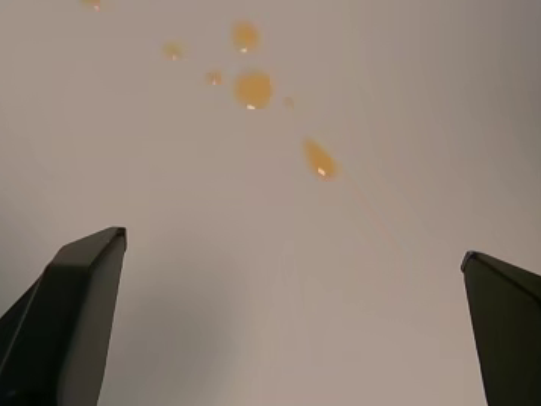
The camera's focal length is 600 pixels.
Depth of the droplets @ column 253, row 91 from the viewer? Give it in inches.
10 inches.
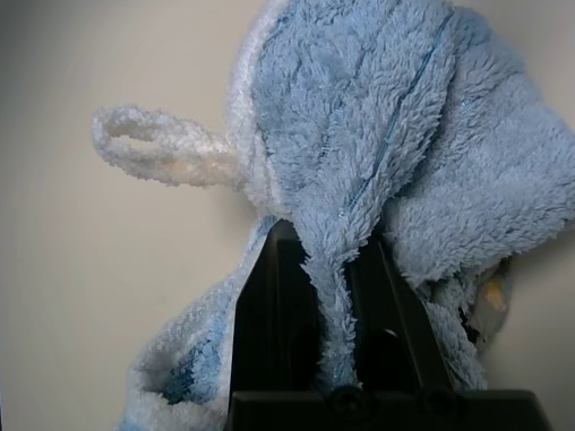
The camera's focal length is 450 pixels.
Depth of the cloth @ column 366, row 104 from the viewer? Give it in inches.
4 inches.
